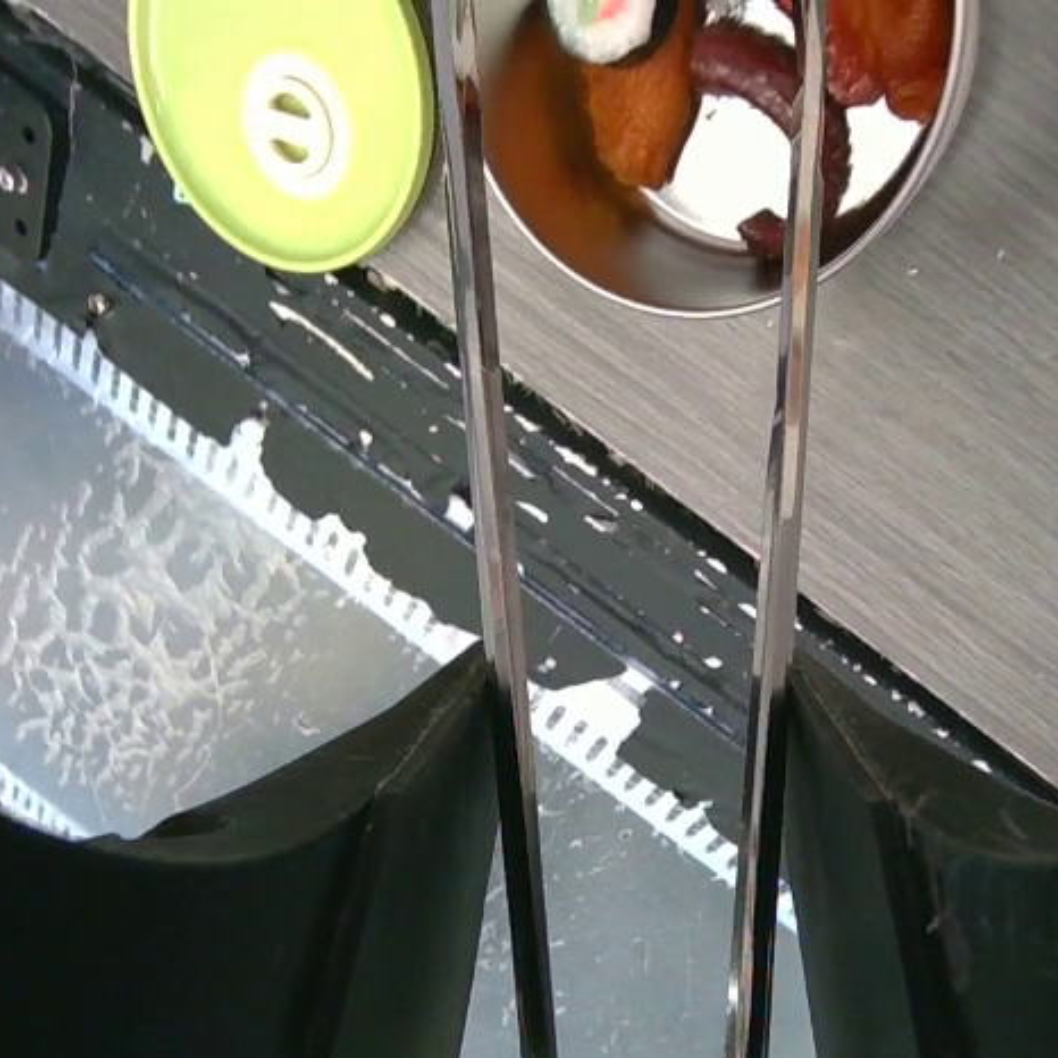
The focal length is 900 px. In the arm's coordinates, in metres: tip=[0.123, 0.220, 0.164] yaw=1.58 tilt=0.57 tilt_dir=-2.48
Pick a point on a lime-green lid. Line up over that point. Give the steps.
Lime-green lid: at (289, 107)
Where the gripper would land: (825, 418)
Offset right in the picture: about -0.179 m
Offset up in the picture: about 0.091 m
Picture right, in the arm's axes = (cos(yaw), sin(yaw)) = (cos(1.58), sin(1.58)) = (-0.009, 1.000)
Picture up, in the arm's axes = (-sin(yaw), cos(yaw)) = (-1.000, -0.009)
Move = offset right * picture right + offset up * picture up = -0.179 * (-0.009, 1.000) + 0.091 * (-1.000, -0.009) = (-0.089, -0.180) m
Target = tip + move = (0.123, 0.220) + (-0.089, -0.180) = (0.034, 0.040) m
Length of the move = sqrt((-0.089)^2 + (-0.180)^2) = 0.201 m
Lined up before the move (within 0.02 m)? 0.201 >= 0.02, so no
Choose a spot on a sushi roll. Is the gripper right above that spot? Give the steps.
Sushi roll: at (611, 35)
Where the gripper would land: (825, 418)
Offset right in the picture: about -0.053 m
Offset up in the picture: about 0.104 m
Picture right, in the arm's axes = (cos(yaw), sin(yaw)) = (cos(1.58), sin(1.58)) = (-0.009, 1.000)
Picture up, in the arm's axes = (-sin(yaw), cos(yaw)) = (-1.000, -0.009)
Move = offset right * picture right + offset up * picture up = -0.053 * (-0.009, 1.000) + 0.104 * (-1.000, -0.009) = (-0.104, -0.054) m
Target = tip + move = (0.123, 0.220) + (-0.104, -0.054) = (0.019, 0.166) m
Length of the move = sqrt((-0.104)^2 + (-0.054)^2) = 0.117 m
Lined up (within 0.02 m)? 0.117 >= 0.02, so no
